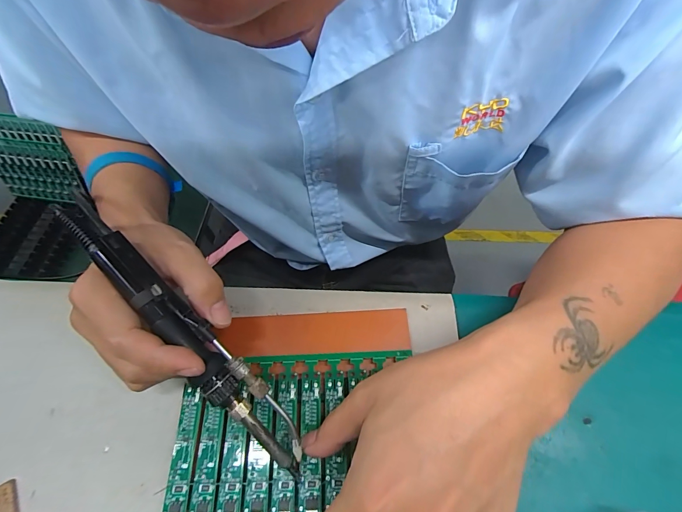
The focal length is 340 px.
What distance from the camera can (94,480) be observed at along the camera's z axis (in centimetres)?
23.0

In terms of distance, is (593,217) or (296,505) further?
(593,217)

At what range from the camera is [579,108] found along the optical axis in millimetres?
222

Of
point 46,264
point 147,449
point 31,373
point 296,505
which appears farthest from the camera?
point 46,264

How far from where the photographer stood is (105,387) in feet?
0.847

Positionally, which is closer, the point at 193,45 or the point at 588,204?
the point at 193,45

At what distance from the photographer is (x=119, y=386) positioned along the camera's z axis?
0.851 feet

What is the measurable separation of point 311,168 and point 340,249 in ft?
0.418

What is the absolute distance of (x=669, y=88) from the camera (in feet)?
0.647

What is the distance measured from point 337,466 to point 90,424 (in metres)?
0.182

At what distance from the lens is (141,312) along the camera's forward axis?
202 millimetres

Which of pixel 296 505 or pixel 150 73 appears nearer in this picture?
pixel 296 505

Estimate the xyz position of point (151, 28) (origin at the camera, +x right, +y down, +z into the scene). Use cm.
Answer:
(-11.5, -13.8, 20.7)

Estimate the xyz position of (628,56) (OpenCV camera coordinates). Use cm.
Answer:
(16.3, -11.3, 19.3)

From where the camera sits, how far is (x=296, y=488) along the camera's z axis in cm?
21.5

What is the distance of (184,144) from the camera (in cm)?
28.8

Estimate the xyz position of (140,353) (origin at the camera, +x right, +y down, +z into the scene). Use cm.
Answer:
(-11.0, 5.3, 18.6)

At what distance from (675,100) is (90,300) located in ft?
1.184

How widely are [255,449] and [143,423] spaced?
0.090 metres

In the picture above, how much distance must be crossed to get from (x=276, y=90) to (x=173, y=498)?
278 millimetres

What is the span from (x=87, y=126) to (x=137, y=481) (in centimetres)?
29.9

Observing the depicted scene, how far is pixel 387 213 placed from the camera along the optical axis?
1.191 ft

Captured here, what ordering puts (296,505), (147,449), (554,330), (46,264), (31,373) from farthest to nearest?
1. (46,264)
2. (31,373)
3. (147,449)
4. (296,505)
5. (554,330)
